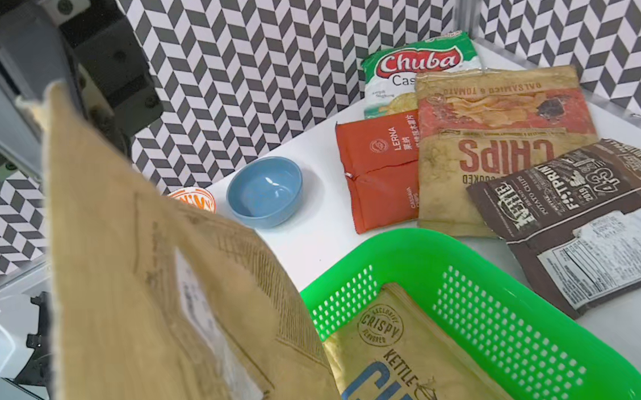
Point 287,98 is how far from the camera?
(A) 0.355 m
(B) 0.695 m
B
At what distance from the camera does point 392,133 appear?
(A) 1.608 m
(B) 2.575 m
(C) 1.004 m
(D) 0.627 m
D
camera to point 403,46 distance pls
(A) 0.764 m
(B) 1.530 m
A
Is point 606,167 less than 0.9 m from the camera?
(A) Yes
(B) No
A
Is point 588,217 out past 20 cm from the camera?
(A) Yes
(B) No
A
